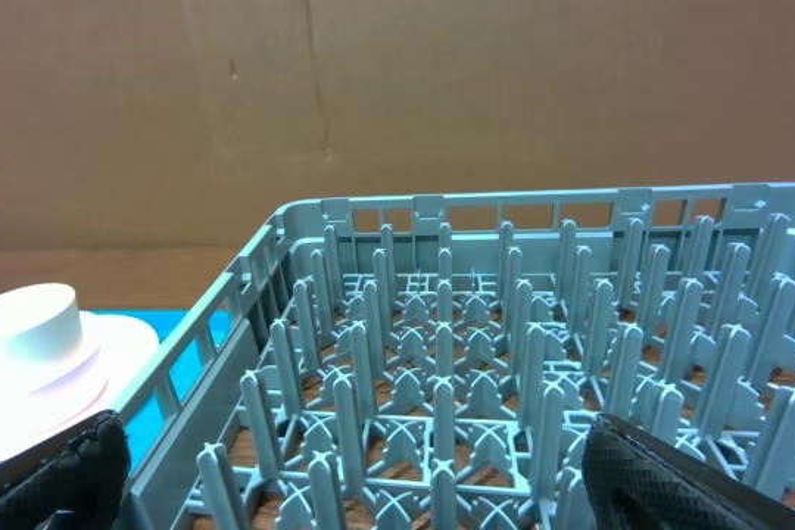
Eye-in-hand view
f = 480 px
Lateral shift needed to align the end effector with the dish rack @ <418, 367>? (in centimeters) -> 5.1 cm to the right
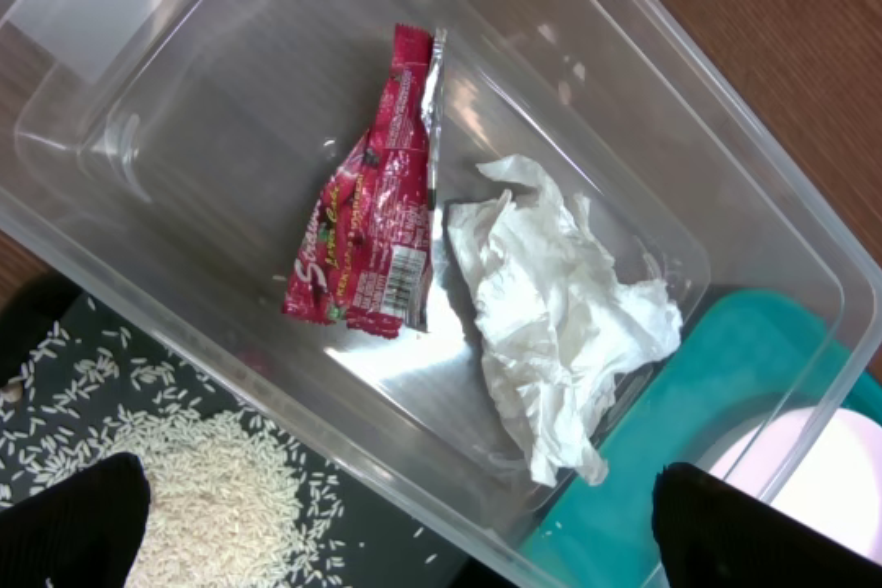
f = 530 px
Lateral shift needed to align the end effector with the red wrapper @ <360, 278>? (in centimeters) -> 2.2 cm to the left
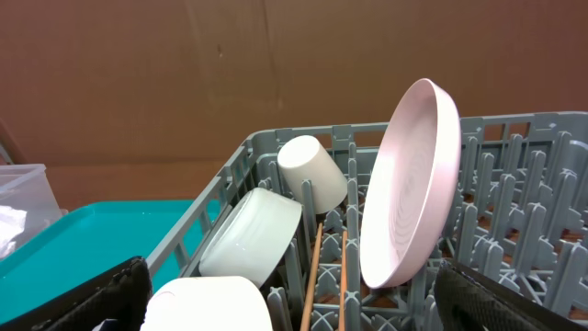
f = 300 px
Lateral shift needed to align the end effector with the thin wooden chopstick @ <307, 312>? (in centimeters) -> 1.3 cm to the right
